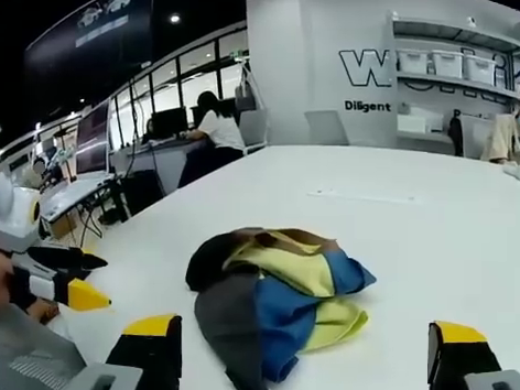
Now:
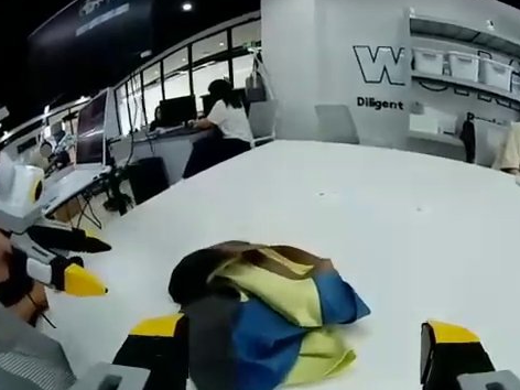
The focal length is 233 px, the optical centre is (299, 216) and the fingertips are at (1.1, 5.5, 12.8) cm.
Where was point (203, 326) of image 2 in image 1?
[224, 304]
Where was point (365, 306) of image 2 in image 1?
[371, 276]
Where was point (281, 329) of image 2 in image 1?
[298, 299]
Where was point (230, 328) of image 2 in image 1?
[254, 301]
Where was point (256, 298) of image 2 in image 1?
[271, 275]
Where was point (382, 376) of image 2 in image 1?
[393, 336]
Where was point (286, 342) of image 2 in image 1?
[304, 310]
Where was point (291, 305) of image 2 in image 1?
[305, 279]
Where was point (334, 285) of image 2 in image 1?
[342, 261]
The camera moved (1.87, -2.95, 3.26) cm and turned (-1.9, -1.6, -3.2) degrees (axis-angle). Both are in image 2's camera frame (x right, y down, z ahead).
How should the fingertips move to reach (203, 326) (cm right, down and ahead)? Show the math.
In image 1: (224, 304)
Lens distortion: too large to triangulate
Depth ≈ 20.5 cm
Right of the camera ≈ -9.8 cm
Down from the camera ≈ 11.2 cm
Offset = (right, down, depth) − fingertips = (-9.8, 11.2, 20.5) − (1.1, 5.5, 12.8) = (-10.9, 5.7, 7.7) cm
Is that point where the fingertips would close? no
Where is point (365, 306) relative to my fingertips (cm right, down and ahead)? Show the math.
In image 1: (371, 276)
Lens distortion: too large to triangulate
Depth ≈ 23.0 cm
Right of the camera ≈ 7.0 cm
Down from the camera ≈ 9.7 cm
Offset = (right, down, depth) − fingertips = (7.0, 9.7, 23.0) − (1.1, 5.5, 12.8) = (5.9, 4.2, 10.2) cm
Is that point where the fingertips would close? no
